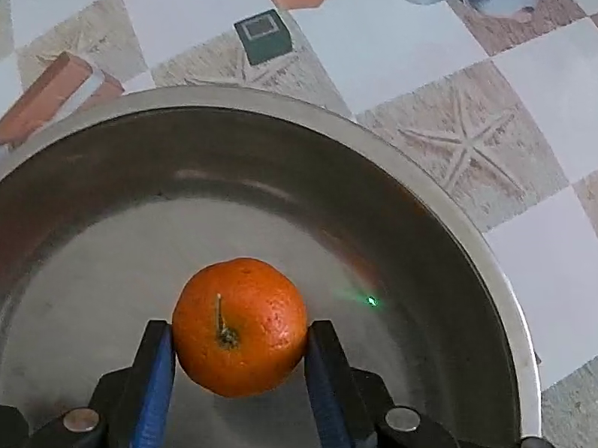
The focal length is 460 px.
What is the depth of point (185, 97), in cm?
15.2
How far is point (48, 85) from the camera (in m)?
0.211
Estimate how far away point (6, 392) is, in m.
0.176
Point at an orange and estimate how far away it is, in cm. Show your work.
Location: (238, 325)
Endpoints: (225, 262), (254, 394)
Size in pixels = √((254 − 225)² + (394 − 262)²) = 135 px
True size ≈ 3.5 cm
Distance from the camera = focal length × true size ÷ size in pixels = 460 × 3.5 ÷ 135 = 11.9 cm
